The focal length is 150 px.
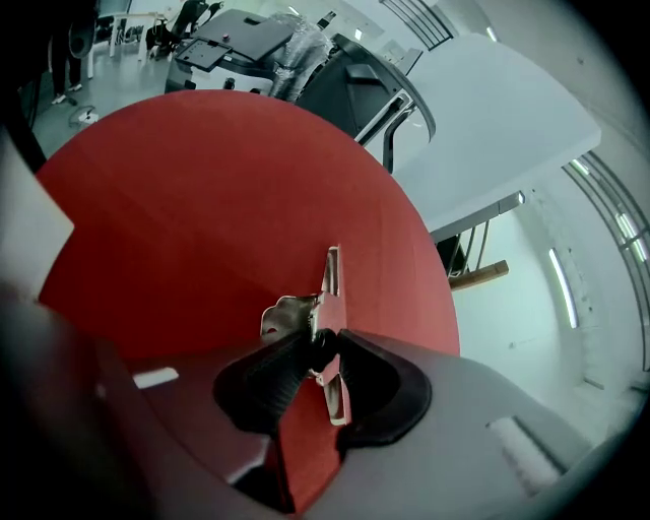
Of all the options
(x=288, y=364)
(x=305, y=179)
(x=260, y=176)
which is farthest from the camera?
(x=305, y=179)

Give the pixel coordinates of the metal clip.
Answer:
(328, 296)

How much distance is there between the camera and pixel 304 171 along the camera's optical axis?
182 millimetres

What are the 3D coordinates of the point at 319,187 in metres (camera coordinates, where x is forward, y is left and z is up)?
(0.189, 0.008, 0.090)

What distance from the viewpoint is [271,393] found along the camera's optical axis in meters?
0.065

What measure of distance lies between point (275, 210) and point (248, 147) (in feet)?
0.294

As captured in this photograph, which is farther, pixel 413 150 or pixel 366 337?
pixel 413 150

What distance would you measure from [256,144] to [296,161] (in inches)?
2.12

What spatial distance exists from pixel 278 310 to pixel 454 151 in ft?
3.965

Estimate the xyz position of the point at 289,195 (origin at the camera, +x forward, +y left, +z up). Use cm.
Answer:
(15.5, 3.8, 6.5)

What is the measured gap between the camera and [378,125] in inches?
21.19

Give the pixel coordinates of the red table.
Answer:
(202, 202)

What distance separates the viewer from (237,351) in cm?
6.4

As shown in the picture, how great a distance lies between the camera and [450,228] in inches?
29.33

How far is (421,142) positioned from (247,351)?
0.970 metres

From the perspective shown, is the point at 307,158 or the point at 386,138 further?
the point at 386,138

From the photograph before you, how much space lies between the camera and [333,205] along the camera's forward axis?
193 mm

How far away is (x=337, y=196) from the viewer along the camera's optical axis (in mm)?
206

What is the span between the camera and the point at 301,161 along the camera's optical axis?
18.6 centimetres
